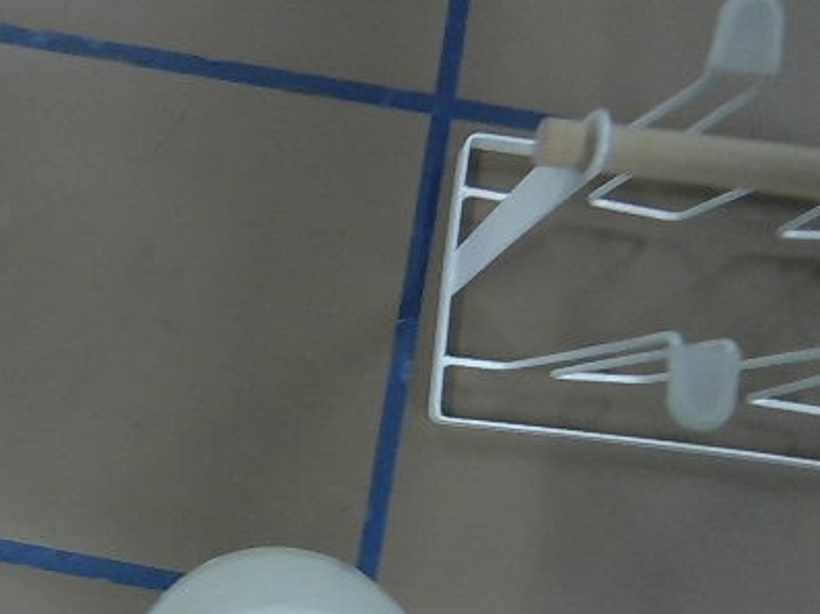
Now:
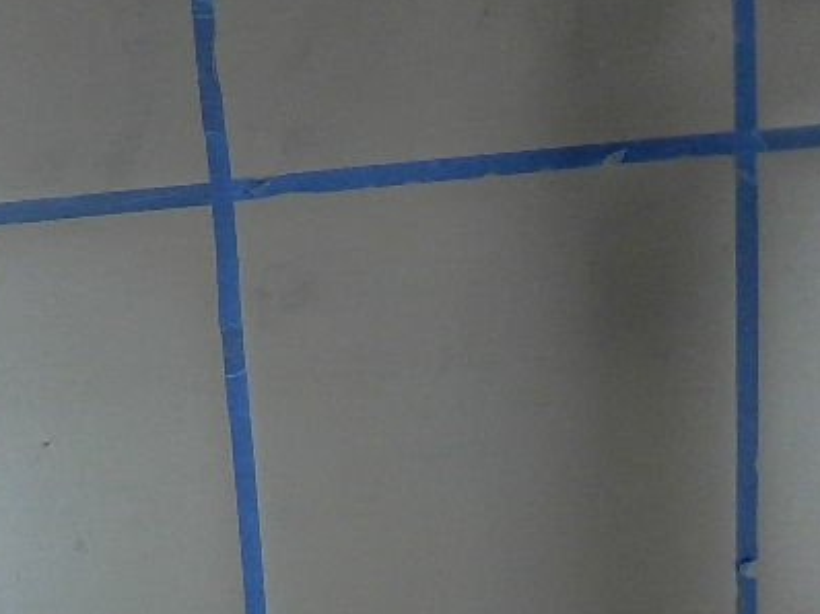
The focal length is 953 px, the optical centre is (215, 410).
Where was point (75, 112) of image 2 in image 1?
out of view
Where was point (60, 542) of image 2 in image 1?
out of view
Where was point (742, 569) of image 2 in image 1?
out of view
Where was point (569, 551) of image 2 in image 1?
out of view
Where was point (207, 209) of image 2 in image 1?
out of view
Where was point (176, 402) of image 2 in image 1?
out of view
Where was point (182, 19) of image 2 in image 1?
out of view
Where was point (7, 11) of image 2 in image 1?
out of view
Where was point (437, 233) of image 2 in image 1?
out of view
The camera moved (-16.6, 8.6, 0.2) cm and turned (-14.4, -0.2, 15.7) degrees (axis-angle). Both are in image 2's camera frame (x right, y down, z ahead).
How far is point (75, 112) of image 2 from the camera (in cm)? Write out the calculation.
Same point in image 1: out of view, so can't triangulate
Estimated depth ~ 43.3 cm
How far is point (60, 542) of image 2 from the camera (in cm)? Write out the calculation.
Same point in image 1: out of view, so can't triangulate
Estimated depth ~ 46.6 cm
